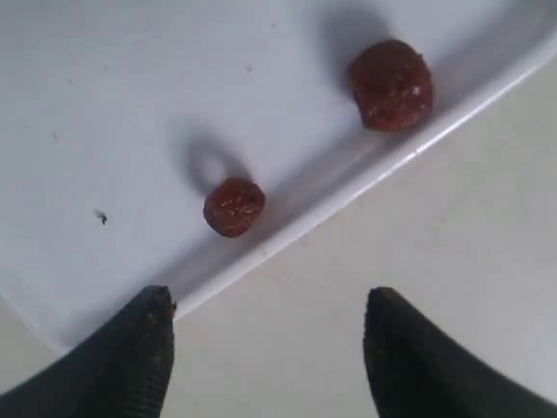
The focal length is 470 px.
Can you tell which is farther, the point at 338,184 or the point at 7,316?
the point at 7,316

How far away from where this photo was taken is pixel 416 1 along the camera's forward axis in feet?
0.499

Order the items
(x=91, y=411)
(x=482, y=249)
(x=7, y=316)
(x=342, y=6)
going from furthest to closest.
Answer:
(x=7, y=316), (x=482, y=249), (x=342, y=6), (x=91, y=411)

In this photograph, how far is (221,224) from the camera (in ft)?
0.581

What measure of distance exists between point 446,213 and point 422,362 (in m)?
0.105

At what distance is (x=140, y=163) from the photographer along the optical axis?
188 mm

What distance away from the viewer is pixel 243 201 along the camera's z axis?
170 millimetres

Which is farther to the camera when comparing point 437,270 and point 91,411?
point 437,270

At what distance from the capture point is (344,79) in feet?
0.539

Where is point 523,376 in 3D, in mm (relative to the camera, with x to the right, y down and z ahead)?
(100, 68, 200)

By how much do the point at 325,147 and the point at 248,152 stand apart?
0.096 feet

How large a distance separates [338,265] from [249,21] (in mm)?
99

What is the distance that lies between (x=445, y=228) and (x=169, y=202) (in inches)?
4.27

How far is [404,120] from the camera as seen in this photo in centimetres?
14.8

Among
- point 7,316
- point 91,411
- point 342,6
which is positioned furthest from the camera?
point 7,316

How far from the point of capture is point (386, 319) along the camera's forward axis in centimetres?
10.2

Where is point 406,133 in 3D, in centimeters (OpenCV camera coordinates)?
(4.4, -2.6, 16.4)

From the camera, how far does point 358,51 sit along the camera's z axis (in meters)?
0.160

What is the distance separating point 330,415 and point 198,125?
0.143 meters

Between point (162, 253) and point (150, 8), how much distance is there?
98 mm

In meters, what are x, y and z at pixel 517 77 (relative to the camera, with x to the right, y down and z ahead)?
(0.074, -0.041, 0.149)

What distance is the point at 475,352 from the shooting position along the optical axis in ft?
0.654
